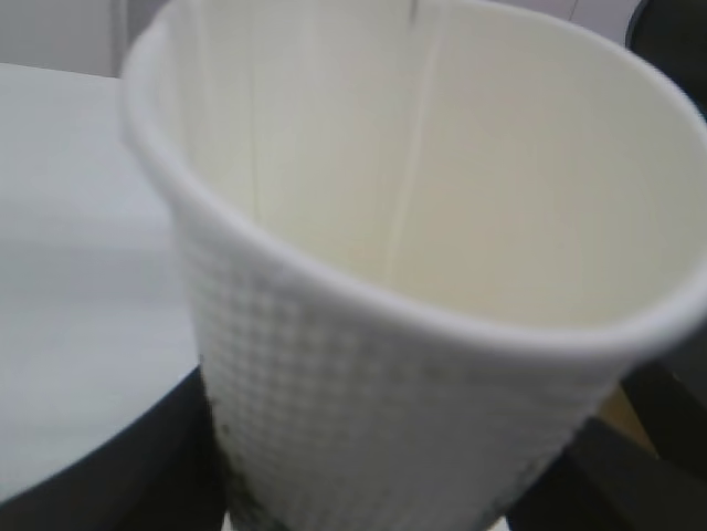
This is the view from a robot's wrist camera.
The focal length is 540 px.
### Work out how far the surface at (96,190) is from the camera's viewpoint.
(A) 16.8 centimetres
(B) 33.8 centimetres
B

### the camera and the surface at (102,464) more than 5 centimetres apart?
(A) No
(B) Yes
B

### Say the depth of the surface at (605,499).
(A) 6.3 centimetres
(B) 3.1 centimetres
A

